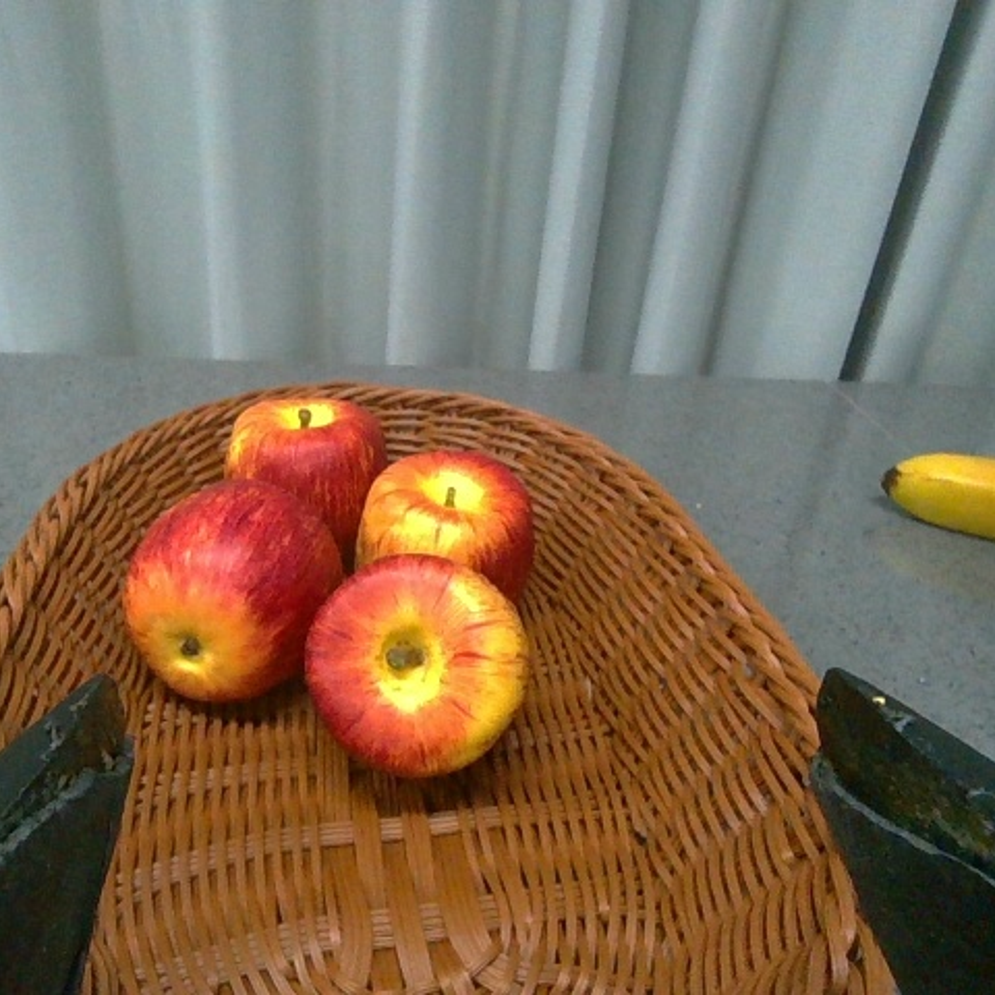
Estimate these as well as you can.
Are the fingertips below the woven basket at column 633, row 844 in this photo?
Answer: no
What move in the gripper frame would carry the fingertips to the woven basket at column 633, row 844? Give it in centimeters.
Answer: right: 6.7 cm, down: 14.1 cm, forward: 8.6 cm
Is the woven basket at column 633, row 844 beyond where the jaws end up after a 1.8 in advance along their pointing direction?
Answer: yes
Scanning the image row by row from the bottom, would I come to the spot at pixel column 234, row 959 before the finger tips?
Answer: yes
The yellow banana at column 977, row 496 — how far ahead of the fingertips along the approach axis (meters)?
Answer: 0.291 m
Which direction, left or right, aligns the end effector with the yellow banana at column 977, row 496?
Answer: right
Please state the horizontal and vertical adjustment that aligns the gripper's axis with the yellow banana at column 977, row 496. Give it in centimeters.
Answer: right: 29.9 cm, down: 13.6 cm
